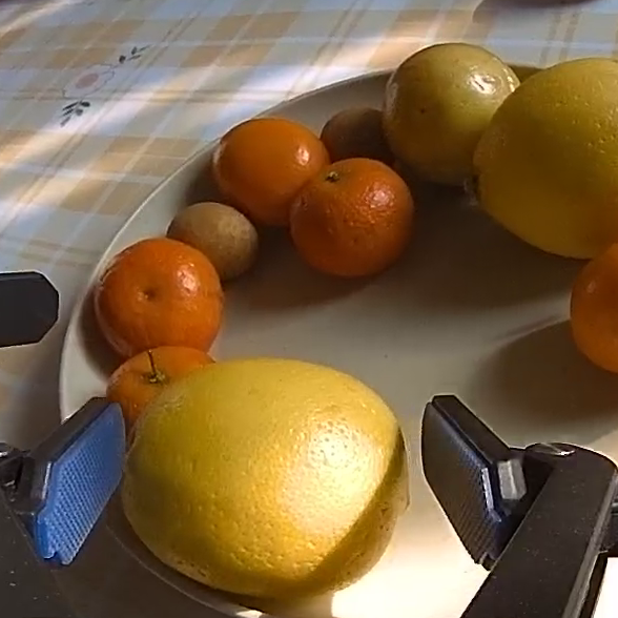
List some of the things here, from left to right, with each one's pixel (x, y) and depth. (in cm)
1. orange tangerine: [159, 292]; 22.0 cm
2. orange tangerine: [260, 166]; 25.2 cm
3. yellow pomelo: [261, 479]; 12.2 cm
4. orange tangerine: [355, 219]; 22.3 cm

